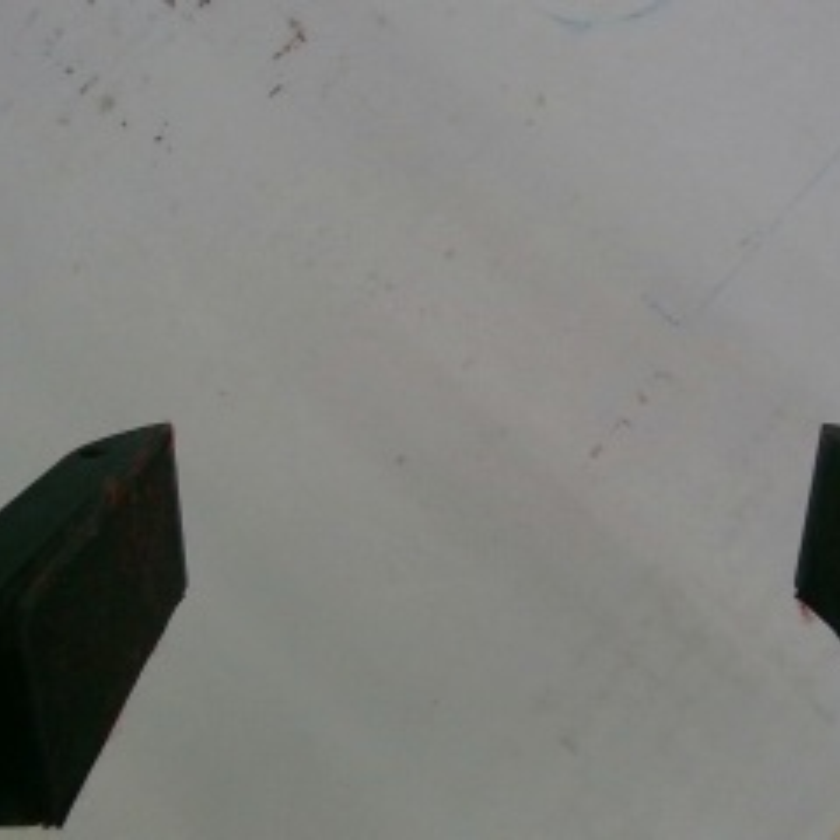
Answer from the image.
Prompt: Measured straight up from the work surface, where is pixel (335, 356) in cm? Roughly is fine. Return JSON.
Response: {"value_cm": 0}

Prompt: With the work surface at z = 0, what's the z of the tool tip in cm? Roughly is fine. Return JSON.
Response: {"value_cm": 12}

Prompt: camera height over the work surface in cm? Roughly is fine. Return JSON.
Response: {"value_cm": 23}

